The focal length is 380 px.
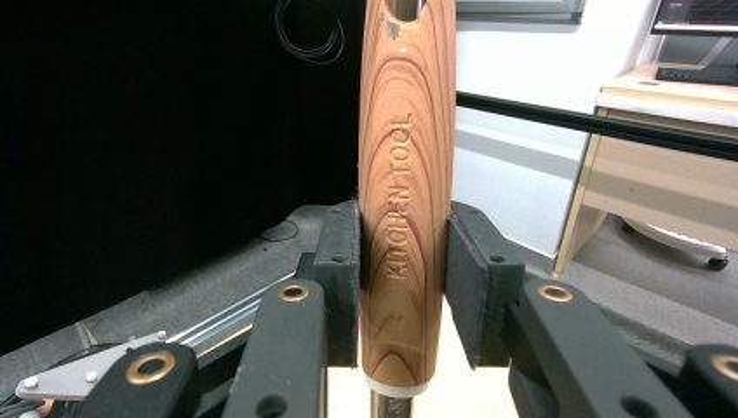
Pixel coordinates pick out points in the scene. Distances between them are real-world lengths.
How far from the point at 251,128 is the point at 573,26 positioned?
1.13 meters

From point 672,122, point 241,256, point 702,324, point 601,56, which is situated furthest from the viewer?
point 241,256

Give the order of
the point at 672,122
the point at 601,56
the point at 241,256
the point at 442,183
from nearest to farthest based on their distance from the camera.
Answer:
the point at 442,183, the point at 672,122, the point at 601,56, the point at 241,256

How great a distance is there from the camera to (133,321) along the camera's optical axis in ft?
4.38

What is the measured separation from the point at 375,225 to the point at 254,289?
4.953 feet

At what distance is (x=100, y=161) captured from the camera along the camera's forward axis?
1.09m

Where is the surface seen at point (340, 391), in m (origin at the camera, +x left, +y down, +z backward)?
(0.031, 0.201, -0.415)

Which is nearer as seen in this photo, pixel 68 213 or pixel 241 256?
pixel 68 213

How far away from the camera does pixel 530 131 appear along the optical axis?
1354 mm

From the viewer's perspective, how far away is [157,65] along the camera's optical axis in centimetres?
110.7

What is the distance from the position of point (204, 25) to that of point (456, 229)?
4.357 feet

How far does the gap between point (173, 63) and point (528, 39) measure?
1.13 meters

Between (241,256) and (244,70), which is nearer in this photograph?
(244,70)

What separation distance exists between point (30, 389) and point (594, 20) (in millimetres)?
1400

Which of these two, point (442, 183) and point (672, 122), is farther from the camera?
point (672, 122)

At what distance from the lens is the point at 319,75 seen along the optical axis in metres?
1.51

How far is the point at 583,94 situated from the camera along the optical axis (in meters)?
1.19

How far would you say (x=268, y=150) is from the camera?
153.6 cm

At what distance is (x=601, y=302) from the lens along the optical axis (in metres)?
1.35

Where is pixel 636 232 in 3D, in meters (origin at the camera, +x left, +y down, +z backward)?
(-1.229, 0.109, -1.721)

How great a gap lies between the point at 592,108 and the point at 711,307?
0.84m

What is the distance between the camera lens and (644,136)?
872mm

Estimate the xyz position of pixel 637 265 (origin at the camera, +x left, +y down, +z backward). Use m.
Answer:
(-1.093, 0.230, -1.520)
